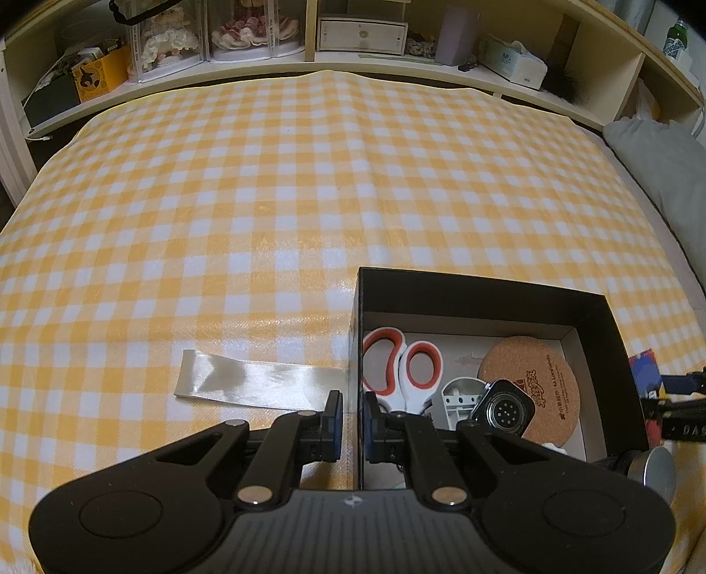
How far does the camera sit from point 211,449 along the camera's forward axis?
8.2cm

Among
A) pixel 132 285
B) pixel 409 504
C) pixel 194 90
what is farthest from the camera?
pixel 194 90

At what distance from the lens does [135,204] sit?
10.54 inches

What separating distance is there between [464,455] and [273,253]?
222 mm

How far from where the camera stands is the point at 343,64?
0.429 m

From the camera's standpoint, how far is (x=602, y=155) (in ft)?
1.447

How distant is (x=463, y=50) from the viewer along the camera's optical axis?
46.1 cm

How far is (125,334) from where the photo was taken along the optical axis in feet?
0.681

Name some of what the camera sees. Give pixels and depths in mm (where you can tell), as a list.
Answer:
- small round black gadget (502, 410): 185 mm
- cork coaster (531, 379): 224 mm
- black box (591, 319): 214 mm
- clear strip (260, 376)

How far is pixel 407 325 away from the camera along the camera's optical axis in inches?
9.22

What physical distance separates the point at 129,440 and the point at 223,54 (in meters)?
0.640

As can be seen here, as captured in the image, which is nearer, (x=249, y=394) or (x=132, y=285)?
(x=249, y=394)

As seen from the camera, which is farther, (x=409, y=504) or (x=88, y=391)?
(x=88, y=391)

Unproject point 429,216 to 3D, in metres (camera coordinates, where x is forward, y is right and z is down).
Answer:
(0.303, 0.075, -0.103)

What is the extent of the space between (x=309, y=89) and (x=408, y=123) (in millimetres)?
155

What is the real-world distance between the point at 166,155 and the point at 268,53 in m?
0.317

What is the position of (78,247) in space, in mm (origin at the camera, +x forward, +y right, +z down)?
(235, -271, -74)

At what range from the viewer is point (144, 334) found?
0.692 ft
